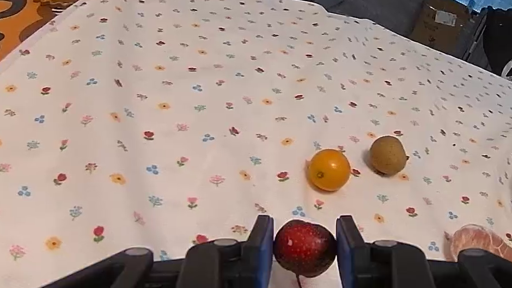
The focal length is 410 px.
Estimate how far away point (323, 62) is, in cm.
38.4
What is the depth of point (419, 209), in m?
0.263
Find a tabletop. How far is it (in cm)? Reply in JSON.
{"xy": [181, 71], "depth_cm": 30.2}
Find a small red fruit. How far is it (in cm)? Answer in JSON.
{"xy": [304, 247], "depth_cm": 13.1}
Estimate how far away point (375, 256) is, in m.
0.108
